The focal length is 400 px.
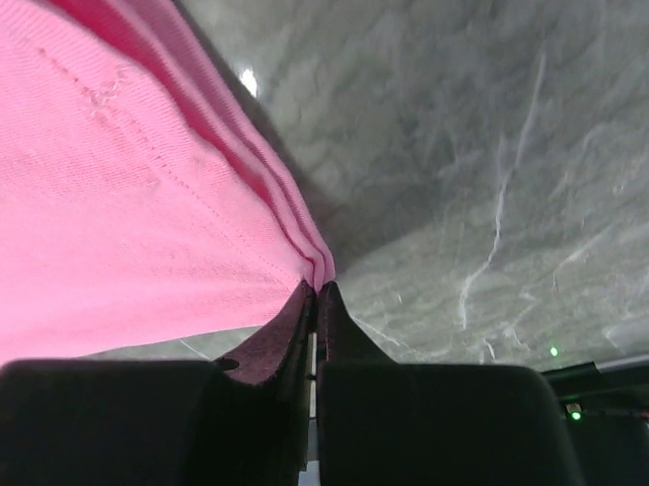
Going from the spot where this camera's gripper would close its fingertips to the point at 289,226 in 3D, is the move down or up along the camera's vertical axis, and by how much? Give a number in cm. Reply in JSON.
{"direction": "up", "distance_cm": 2.3}

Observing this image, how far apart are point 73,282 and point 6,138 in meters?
0.071

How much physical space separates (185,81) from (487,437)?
9.3 cm

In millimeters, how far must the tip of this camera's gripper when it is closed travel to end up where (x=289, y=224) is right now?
33

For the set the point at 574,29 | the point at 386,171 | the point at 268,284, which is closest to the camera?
the point at 574,29

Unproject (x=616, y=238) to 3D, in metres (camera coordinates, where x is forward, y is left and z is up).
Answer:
(0.135, -0.097, 0.001)

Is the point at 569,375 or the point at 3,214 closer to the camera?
the point at 3,214

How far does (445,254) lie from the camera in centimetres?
14.4

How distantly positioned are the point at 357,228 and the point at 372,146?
34mm

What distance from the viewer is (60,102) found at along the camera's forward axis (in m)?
0.098

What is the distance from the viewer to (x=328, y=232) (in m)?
0.135

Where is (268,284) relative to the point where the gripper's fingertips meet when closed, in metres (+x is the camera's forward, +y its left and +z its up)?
(0.005, 0.020, 0.002)

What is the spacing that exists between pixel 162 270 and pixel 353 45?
10.8cm

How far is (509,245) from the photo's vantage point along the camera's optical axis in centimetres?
13.9

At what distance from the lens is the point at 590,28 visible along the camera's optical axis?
8.2 centimetres

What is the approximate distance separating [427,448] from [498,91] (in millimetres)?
88

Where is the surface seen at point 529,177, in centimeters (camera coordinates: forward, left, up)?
(11.5, -5.7, 1.8)

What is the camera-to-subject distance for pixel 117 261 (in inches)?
5.78

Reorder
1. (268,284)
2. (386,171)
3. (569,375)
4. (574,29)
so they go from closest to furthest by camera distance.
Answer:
(574,29)
(386,171)
(268,284)
(569,375)

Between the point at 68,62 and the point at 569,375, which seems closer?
the point at 68,62

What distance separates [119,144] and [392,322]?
0.133m

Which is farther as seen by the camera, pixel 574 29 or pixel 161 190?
pixel 161 190

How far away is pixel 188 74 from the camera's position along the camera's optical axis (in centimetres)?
9.1

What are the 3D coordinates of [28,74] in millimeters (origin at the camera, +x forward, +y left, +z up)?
(92, 71, 39)

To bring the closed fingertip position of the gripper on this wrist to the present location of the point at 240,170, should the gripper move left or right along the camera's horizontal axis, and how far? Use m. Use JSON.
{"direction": "left", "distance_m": 0.020}

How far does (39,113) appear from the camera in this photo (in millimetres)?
100

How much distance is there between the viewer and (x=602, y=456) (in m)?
0.213
